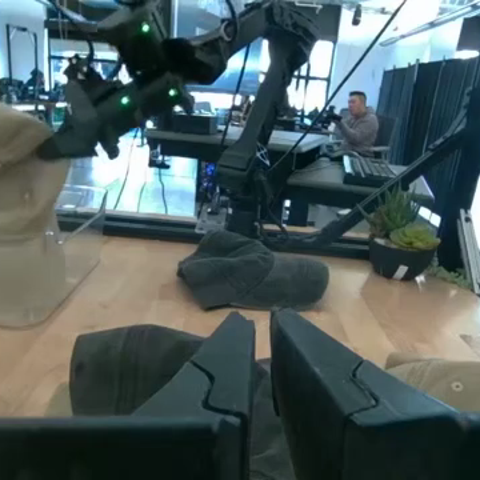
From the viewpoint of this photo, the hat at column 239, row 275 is 54 cm away.
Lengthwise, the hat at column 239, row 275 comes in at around 19 cm.
